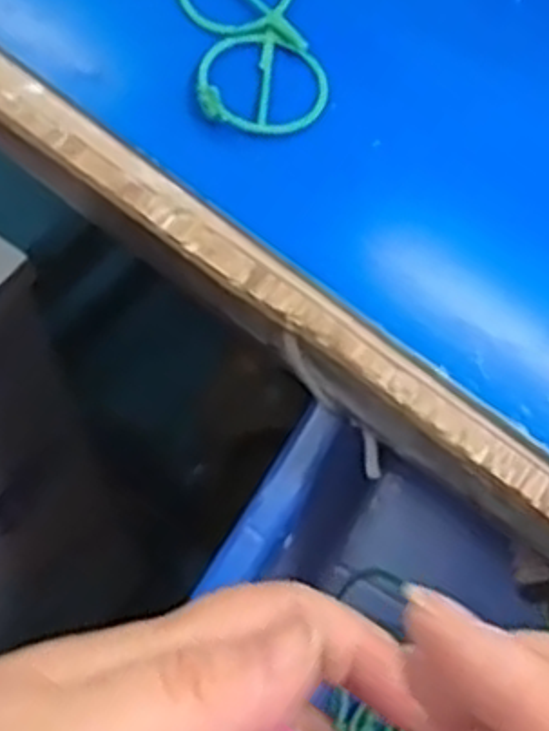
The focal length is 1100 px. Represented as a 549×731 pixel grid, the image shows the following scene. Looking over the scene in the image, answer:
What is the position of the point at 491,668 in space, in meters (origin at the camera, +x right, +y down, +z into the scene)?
(0.033, 0.046, 0.169)

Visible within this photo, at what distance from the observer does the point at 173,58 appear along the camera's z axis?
31.0 cm

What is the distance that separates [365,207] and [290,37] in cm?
6.0

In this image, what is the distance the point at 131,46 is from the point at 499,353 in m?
0.139

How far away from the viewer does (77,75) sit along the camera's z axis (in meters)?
0.312

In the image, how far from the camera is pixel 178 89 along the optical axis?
1.001 ft

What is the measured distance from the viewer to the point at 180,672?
0.202 m

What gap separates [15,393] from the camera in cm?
54.8

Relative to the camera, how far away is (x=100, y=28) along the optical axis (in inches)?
12.55

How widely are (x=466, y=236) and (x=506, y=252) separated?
0.011 metres

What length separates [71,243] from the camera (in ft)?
3.502

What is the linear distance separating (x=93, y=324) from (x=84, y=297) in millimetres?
29

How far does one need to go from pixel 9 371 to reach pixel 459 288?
29.8cm

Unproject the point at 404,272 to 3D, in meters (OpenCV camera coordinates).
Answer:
(0.034, -0.025, 0.284)

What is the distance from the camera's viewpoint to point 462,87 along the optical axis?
311 mm

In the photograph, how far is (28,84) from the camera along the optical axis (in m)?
0.315

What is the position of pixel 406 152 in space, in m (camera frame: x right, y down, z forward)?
(0.037, -0.060, 0.301)

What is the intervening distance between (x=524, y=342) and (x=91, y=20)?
158 millimetres
